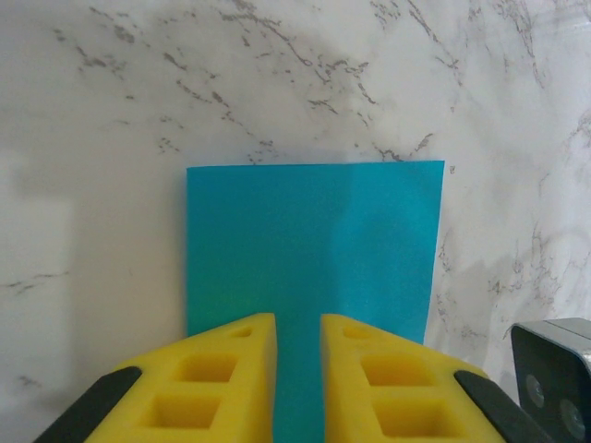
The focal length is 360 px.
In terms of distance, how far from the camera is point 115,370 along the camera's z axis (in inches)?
2.47

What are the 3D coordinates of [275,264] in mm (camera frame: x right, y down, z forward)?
(-5, 11, 91)

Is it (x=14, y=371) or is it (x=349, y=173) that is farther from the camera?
(x=349, y=173)

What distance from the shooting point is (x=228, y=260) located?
82mm

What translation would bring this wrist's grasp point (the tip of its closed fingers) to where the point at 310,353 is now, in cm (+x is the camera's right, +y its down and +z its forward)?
(0.4, 0.9, 0.9)

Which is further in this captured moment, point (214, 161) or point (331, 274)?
point (331, 274)

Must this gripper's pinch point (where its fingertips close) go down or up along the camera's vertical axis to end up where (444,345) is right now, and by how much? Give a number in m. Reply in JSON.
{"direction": "down", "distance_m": 0.026}

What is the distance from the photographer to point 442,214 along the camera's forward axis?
5.46 inches

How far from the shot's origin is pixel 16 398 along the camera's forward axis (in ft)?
0.20

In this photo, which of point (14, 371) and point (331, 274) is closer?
point (14, 371)

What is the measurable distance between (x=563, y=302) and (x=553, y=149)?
141 millimetres

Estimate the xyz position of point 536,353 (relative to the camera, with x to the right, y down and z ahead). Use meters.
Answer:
(0.085, 0.047, 0.125)

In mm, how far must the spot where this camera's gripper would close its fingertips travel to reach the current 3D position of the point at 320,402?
32

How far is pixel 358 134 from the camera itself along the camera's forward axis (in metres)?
0.10

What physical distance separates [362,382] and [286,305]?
3.8cm

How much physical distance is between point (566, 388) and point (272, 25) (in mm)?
135

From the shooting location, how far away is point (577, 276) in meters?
0.29

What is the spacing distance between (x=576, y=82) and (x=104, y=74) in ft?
0.82

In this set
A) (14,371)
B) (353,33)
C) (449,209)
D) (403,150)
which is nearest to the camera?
(14,371)

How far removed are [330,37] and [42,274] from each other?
0.08 m

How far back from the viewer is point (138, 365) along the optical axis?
2.55 inches

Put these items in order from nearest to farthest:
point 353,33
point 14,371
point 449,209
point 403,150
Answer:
point 14,371
point 353,33
point 403,150
point 449,209

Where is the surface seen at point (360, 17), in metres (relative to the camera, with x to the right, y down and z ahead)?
(0.017, -0.054, 0.095)

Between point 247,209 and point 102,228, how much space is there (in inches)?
1.20

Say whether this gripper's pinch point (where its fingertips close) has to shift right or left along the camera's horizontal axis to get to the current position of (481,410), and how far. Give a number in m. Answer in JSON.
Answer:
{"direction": "right", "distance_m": 0.027}

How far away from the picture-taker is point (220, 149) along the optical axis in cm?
7.6

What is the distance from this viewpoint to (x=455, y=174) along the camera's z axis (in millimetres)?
139
